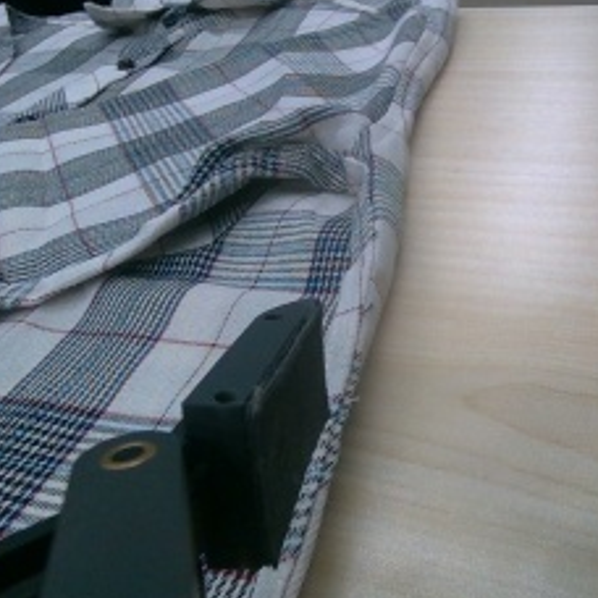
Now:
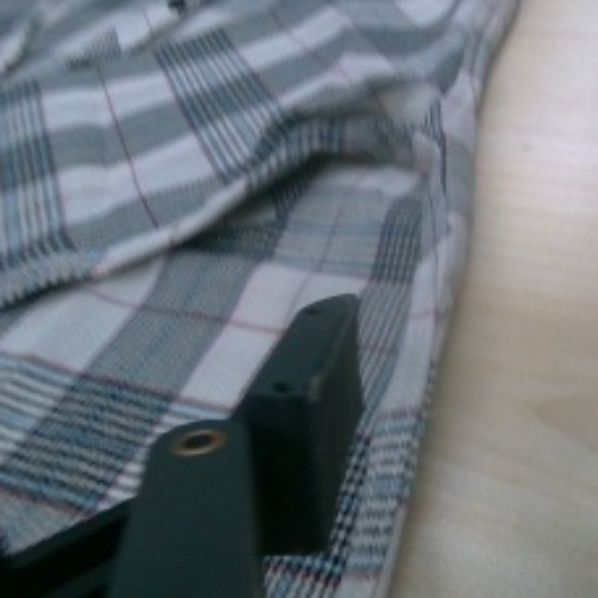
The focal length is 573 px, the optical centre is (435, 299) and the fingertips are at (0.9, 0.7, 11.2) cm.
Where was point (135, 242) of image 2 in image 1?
[67, 271]
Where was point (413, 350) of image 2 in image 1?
[336, 345]
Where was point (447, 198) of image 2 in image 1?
[374, 208]
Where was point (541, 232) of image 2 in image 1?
[470, 241]
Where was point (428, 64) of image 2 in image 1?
[362, 99]
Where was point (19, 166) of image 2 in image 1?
out of view
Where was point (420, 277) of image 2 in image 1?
[347, 281]
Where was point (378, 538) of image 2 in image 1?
[298, 521]
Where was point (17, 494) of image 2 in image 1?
out of view
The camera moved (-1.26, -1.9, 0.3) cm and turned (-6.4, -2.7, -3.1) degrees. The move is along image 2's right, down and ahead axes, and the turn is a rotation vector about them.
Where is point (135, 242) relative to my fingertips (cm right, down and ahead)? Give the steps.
Same point in image 1: (67, 271)
Lens distortion: small
Without the rotation = (67, 271) rotated by (6.4, 2.7, 3.1) degrees = (103, 189)
Disparity in y = 189 - 242 = -53 px
Pixels from centre = 189 - 299 = -110 px
Depth = (focal length * move down - pixels from centre * move ahead) / disparity = (573 * (-1.9) - (-110) * 0.3) / (-53) = (-1088.7 - (-33)) / (-53) = -1055.7 / (-53) = 19.9 cm
Right of the camera = (x - centre x) * depth / focal length = (135 - 435) * 19.9 / 573 = -10.4 cm
Down from the camera = (y - centre y) * depth / focal length = (242 - 299) * 19.9 / 573 = -2.0 cm
From the fingertips = (right, down, depth) - fingertips = (-10.4, -2.0, 19.9) - (0.9, 0.7, 11.2) = (-11.3, -2.7, 8.7) cm
Would the fingertips close on that exact spot? no
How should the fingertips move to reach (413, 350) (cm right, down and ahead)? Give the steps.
Same point in image 1: (336, 345)
Lens distortion: small
Without the rotation = (336, 345) rotated by (6.4, 2.7, 3.1) degrees = (363, 276)
Disparity in y = 276 - 350 = -74 px
Pixels from centre = 276 - 299 = -23 px
Depth = (focal length * move down - pixels from centre * move ahead) / disparity = (573 * (-1.9) - (-23) * 0.3) / (-74) = (-1088.7 - (-6.9)) / (-74) = -1081.8 / (-74) = 14.6 cm
Right of the camera = (x - centre x) * depth / focal length = (413 - 435) * 14.6 / 573 = -0.6 cm
Down from the camera = (y - centre y) * depth / focal length = (350 - 299) * 14.6 / 573 = 1.3 cm
From the fingertips = (right, down, depth) - fingertips = (-0.6, 1.3, 14.6) - (0.9, 0.7, 11.2) = (-1.5, 0.6, 3.4) cm
Would the fingertips close on that exact spot? no
